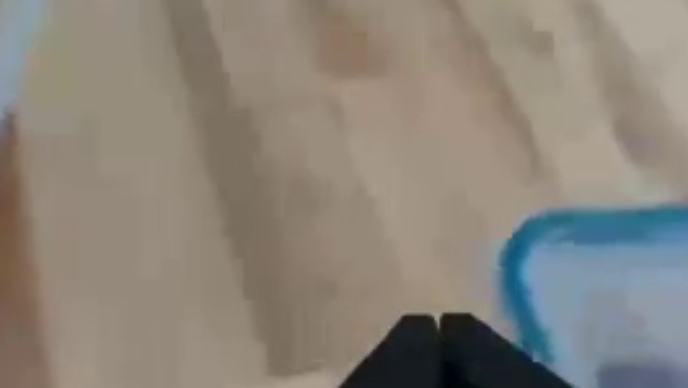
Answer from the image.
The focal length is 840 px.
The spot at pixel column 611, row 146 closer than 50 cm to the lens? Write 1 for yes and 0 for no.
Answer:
1
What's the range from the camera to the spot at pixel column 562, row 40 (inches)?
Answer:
About 17.3 in.
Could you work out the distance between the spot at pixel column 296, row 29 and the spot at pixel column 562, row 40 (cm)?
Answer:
Approximately 14.5 cm.
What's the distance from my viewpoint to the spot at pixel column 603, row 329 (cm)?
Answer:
24.5 cm.
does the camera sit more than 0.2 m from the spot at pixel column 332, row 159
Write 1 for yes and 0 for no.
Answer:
1
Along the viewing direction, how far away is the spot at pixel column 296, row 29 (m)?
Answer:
0.390 m, roughly.
